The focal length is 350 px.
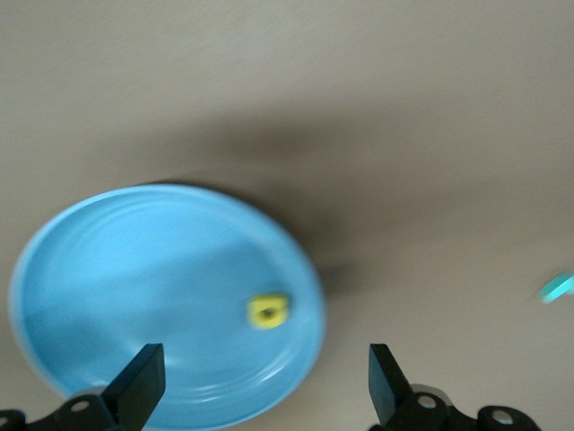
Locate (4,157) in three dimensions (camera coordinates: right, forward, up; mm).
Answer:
(-172, 208, 37)

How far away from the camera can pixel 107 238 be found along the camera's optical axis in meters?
0.224

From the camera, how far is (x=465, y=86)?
0.693ft

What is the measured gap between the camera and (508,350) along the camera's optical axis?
29.2cm

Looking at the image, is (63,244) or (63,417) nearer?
(63,417)

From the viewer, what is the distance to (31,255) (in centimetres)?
20.6

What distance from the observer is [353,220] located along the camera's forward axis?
0.783 ft

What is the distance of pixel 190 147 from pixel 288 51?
81 mm

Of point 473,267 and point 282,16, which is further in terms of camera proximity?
point 473,267

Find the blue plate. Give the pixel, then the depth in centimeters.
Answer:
(82,270), 23.1 centimeters

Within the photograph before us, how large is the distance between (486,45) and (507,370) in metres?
0.264

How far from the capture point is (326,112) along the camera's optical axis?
0.694ft

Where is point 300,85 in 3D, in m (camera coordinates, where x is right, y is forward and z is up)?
(0.006, 0.205, 0.079)

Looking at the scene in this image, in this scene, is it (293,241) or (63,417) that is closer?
(63,417)

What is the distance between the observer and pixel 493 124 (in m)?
0.221

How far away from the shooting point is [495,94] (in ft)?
0.703

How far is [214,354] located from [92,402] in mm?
167
